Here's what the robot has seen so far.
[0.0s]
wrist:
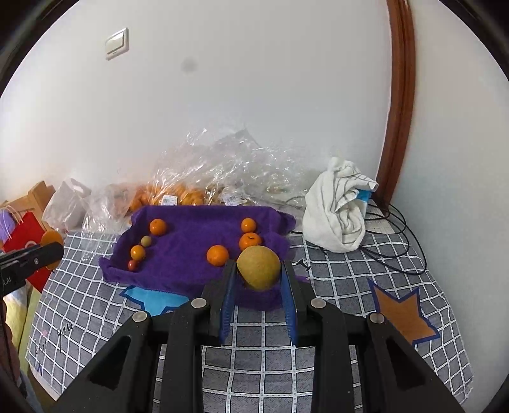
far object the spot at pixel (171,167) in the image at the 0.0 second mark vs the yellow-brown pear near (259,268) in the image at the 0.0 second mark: spot at pixel (171,167) in the image at the 0.0 second mark
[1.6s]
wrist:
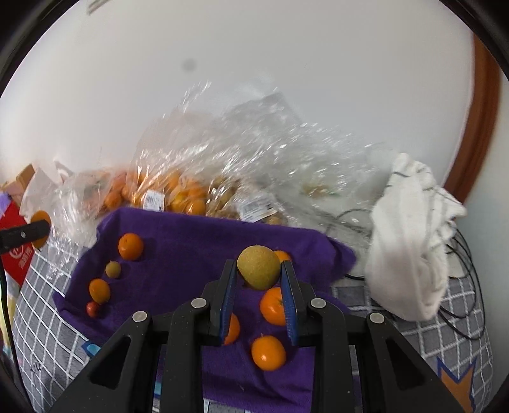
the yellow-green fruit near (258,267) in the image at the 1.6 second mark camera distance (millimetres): 107
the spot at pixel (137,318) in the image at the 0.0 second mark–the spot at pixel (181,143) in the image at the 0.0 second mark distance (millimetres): 520
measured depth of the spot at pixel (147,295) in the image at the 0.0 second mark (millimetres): 297
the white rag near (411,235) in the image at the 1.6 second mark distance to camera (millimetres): 171
